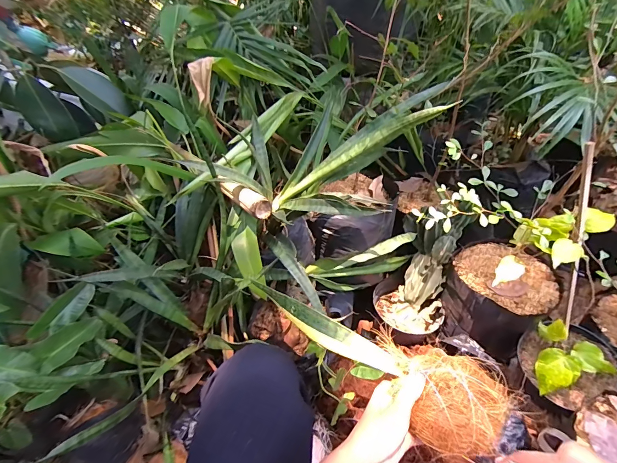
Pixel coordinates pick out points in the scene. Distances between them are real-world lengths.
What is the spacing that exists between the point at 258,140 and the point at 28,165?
970 millimetres

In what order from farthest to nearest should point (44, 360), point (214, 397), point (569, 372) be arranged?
point (569, 372)
point (44, 360)
point (214, 397)

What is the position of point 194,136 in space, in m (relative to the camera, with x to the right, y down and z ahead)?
(-0.285, -0.239, 0.816)

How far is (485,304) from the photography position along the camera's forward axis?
685 millimetres

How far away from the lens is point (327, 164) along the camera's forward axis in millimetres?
614

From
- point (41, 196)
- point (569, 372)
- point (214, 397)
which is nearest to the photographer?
point (214, 397)

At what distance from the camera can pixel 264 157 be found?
67.3 centimetres

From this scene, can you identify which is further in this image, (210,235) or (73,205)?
(73,205)

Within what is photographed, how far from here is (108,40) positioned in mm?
2211

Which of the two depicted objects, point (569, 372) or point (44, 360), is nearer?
point (44, 360)

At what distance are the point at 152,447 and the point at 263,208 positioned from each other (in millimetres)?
645

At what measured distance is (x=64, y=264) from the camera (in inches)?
35.60

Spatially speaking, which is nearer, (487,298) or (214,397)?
(214,397)

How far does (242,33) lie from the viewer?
82.4 cm

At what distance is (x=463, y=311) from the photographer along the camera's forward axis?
2.417ft

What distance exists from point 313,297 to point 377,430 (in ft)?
0.725

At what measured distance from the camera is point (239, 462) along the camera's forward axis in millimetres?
360

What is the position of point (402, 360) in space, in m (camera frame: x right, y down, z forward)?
(0.111, 0.153, 0.386)

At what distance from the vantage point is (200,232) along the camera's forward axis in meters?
0.717

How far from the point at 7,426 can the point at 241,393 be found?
534mm

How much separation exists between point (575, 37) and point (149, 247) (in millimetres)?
1149

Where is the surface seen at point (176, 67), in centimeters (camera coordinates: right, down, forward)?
(-31.4, -39.0, 77.5)

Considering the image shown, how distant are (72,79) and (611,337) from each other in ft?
4.564
